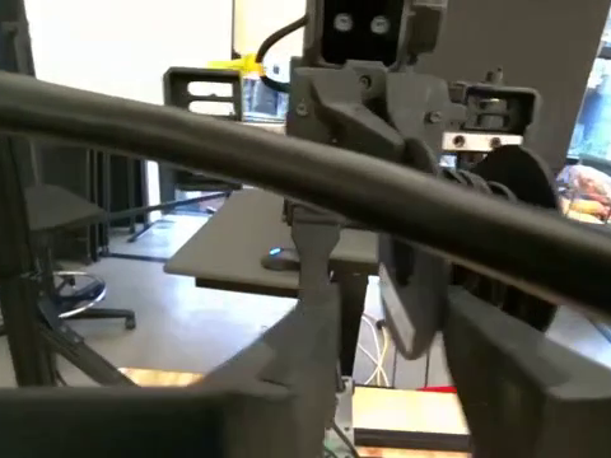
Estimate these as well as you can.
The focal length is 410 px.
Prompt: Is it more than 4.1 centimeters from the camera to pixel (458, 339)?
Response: yep

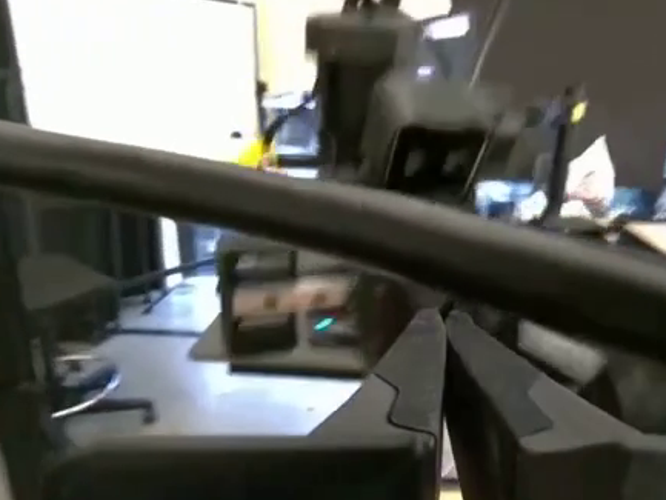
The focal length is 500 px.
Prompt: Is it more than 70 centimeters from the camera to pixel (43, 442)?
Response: nope

